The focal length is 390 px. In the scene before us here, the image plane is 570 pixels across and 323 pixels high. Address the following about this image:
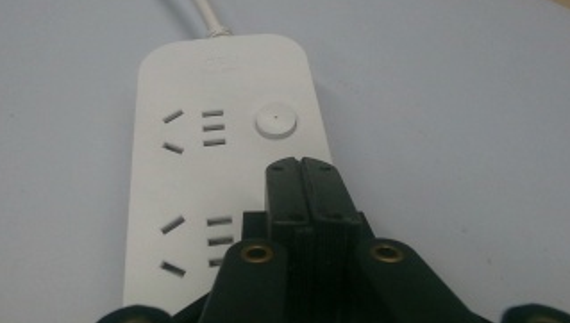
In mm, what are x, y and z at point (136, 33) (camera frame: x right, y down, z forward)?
(-79, -69, 202)

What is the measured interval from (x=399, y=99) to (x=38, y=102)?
0.170 metres

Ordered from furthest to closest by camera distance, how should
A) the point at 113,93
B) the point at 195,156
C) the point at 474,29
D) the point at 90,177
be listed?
1. the point at 474,29
2. the point at 113,93
3. the point at 90,177
4. the point at 195,156

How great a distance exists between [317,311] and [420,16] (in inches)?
7.48

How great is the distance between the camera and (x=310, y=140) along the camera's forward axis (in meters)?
0.132

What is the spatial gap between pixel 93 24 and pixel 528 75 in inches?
8.85

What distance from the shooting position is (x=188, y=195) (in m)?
0.119

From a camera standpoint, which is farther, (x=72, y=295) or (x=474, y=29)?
(x=474, y=29)

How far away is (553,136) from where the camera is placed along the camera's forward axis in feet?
0.587

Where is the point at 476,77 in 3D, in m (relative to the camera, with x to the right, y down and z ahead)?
(0.092, -0.041, 0.196)

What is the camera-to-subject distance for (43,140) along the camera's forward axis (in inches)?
6.46

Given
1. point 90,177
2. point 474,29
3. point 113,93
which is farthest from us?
point 474,29

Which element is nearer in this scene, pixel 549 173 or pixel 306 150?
pixel 306 150

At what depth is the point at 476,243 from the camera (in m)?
0.151

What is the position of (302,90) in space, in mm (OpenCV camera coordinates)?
(6, -26, 143)

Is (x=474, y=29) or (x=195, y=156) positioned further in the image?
(x=474, y=29)

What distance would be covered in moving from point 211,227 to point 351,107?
9.6 cm

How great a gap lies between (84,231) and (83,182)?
22 mm

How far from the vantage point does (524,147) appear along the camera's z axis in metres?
0.175

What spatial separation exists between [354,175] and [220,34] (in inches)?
3.36

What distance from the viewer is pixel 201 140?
13.0 cm

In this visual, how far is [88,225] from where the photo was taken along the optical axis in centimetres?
14.5

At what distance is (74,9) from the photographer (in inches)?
8.27
